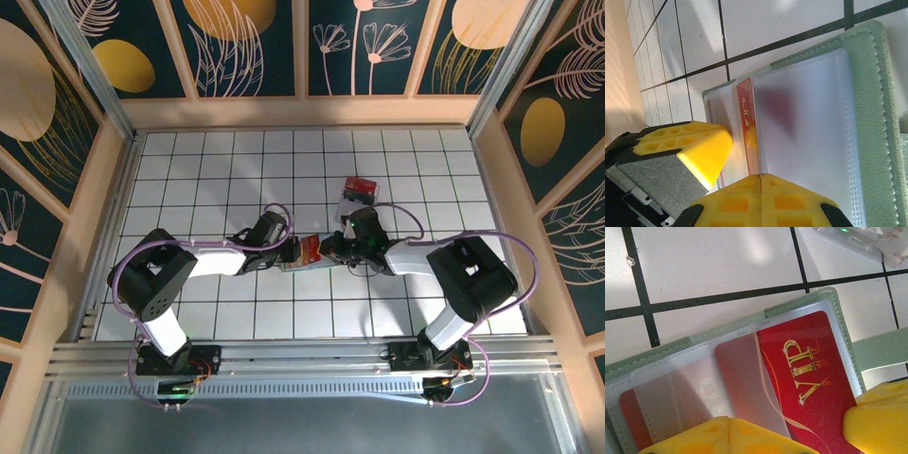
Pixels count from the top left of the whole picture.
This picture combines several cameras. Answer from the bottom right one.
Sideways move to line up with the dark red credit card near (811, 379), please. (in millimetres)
Looks like 38 millimetres right.
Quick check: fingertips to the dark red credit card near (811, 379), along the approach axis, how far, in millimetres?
Around 17 millimetres forward.
